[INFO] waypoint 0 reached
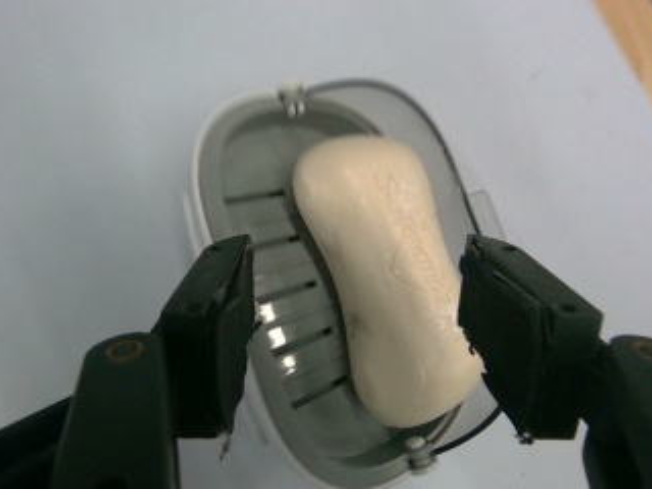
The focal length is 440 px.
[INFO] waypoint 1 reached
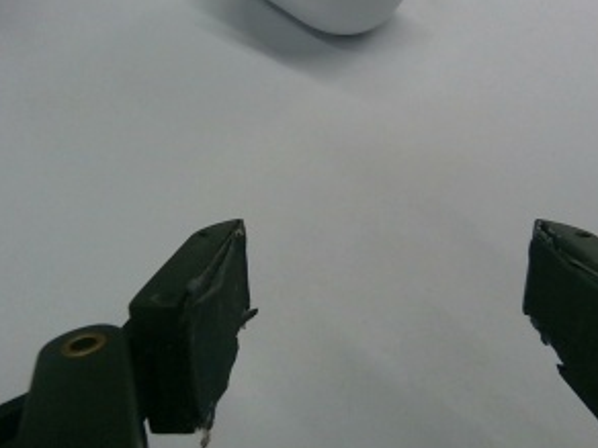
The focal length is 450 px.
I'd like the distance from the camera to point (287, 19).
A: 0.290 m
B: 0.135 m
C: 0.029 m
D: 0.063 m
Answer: A: 0.290 m
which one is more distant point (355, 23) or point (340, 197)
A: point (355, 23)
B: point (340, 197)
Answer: A: point (355, 23)
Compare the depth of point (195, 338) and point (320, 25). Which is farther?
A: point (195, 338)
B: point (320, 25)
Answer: B: point (320, 25)
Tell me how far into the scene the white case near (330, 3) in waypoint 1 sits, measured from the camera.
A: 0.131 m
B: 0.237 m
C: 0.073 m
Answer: B: 0.237 m
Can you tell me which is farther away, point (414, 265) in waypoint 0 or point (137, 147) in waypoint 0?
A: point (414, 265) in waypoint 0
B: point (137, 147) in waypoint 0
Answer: B: point (137, 147) in waypoint 0
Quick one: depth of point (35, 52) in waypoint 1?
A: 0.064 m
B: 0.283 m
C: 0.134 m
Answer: B: 0.283 m
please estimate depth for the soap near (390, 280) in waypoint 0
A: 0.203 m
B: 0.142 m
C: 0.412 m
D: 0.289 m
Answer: B: 0.142 m
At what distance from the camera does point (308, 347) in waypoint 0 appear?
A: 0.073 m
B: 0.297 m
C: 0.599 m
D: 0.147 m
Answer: D: 0.147 m
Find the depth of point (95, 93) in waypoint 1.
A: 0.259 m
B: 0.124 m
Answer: A: 0.259 m
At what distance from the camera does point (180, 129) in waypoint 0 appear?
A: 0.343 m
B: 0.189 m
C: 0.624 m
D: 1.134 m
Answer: B: 0.189 m
